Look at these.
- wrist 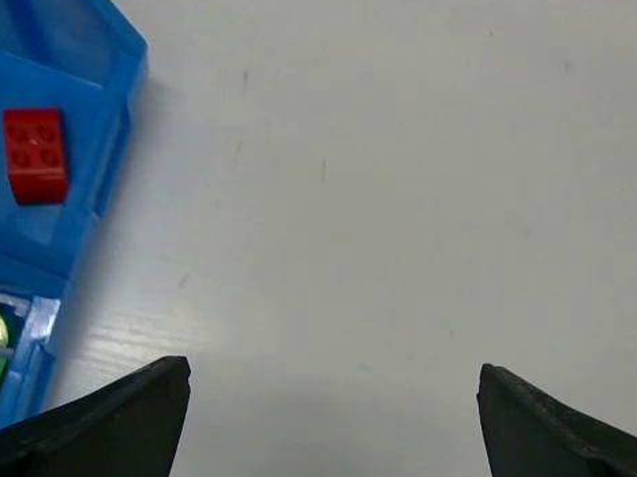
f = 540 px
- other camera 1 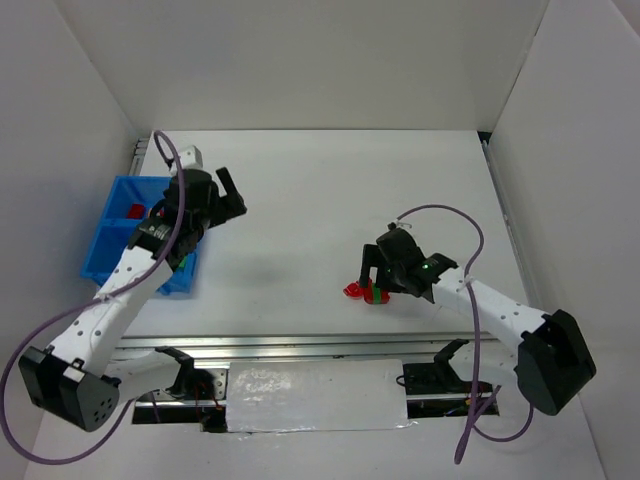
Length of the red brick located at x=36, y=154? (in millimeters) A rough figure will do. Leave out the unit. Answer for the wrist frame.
60
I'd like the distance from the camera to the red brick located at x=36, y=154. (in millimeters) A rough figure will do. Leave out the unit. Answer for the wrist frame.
326
